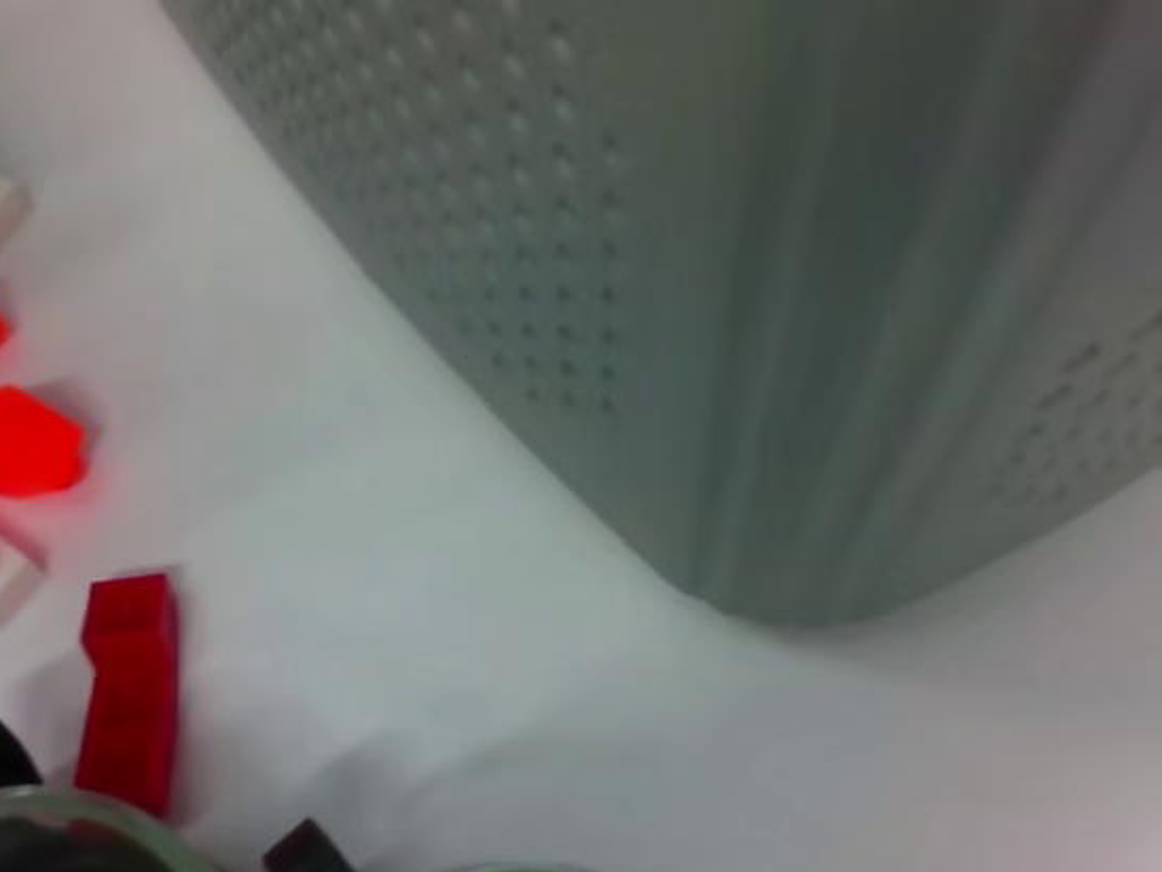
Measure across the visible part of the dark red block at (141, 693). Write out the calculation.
Real size: about 1.7 cm
Endpoints: (91, 692), (178, 695)
Size in pixels = sqrt((178 - 91)^2 + (695 - 692)^2) = 87 px
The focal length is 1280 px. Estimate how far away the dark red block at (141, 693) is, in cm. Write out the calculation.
Distance from the camera = focal length * real size / size in pixels = 1280 * 1.7 / 87 = 25.0 cm
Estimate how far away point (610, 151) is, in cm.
16.0
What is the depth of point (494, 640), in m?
0.261
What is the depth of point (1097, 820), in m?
0.237
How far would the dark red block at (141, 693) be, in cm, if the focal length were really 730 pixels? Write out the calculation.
Distance from the camera = focal length * real size / size in pixels = 730 * 1.7 / 87 = 14.3 cm
